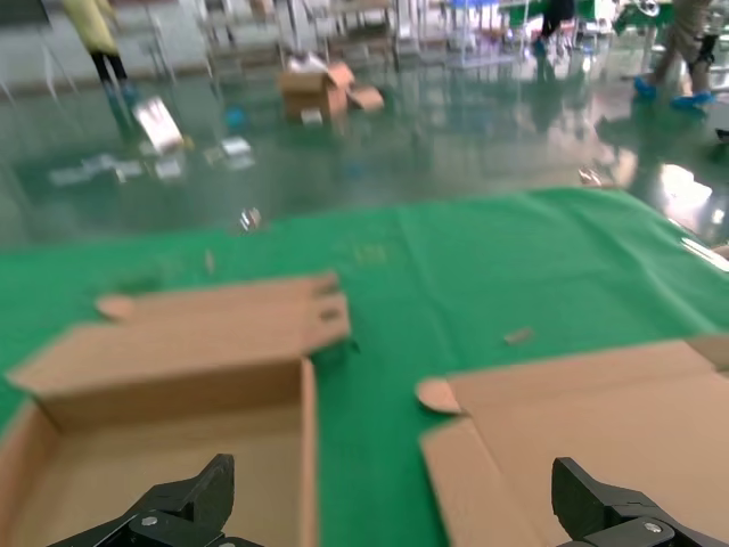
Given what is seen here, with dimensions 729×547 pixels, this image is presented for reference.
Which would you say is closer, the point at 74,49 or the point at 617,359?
the point at 617,359

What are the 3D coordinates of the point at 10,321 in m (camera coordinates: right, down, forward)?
(-0.466, 0.060, 0.577)

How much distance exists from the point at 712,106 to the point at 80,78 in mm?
6892

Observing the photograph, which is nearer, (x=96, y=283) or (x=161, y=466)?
(x=161, y=466)

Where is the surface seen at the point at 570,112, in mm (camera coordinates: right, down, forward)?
(1869, -1509, 4078)

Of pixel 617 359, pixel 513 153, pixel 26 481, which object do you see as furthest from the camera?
pixel 513 153

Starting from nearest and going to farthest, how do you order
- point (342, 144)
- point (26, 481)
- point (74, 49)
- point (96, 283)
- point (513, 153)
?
point (26, 481)
point (96, 283)
point (513, 153)
point (342, 144)
point (74, 49)

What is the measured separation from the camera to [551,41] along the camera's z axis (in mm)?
5663

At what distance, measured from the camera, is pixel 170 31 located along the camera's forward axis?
5688mm

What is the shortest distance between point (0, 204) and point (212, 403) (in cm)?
381.8

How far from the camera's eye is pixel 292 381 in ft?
1.334

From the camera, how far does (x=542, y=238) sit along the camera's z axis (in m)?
0.635

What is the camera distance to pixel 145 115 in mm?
3701

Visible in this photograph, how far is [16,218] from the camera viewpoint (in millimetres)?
2986

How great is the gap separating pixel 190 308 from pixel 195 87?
6316 mm

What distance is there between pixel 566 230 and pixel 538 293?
17.0 centimetres

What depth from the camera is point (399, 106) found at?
15.485 feet

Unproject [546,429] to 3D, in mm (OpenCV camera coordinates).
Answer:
(142, 121, 351)

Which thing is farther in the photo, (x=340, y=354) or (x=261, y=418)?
(x=340, y=354)

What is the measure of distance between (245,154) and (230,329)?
11.718 ft

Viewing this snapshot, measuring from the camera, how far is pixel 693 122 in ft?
11.256

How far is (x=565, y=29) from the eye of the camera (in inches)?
216.49

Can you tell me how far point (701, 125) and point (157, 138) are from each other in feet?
14.316
